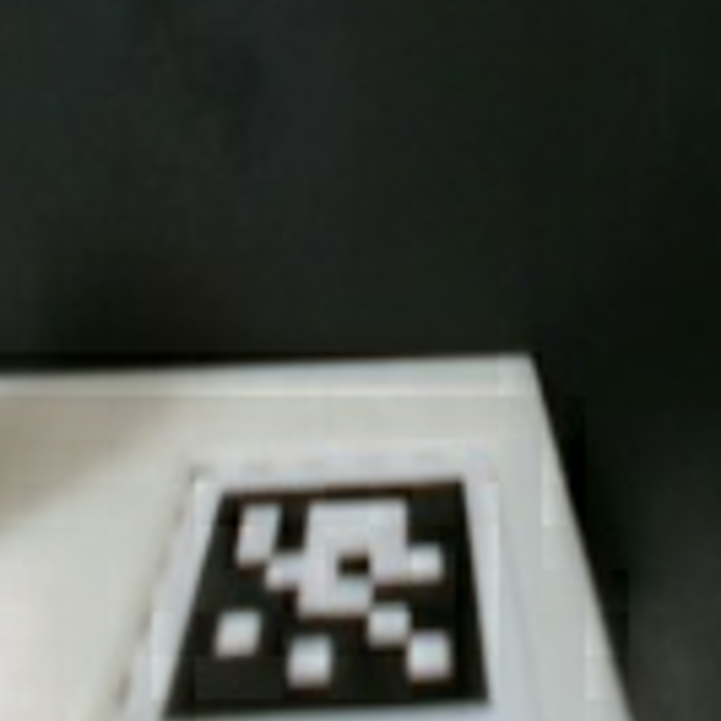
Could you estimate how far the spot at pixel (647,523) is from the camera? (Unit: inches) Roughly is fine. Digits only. 3
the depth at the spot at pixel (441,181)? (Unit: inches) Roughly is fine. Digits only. 3
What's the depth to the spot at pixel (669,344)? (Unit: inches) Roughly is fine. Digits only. 3
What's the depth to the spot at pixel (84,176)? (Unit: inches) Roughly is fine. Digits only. 3
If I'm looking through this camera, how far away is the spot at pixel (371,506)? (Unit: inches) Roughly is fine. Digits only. 3
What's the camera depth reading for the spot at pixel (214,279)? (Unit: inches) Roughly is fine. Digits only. 3
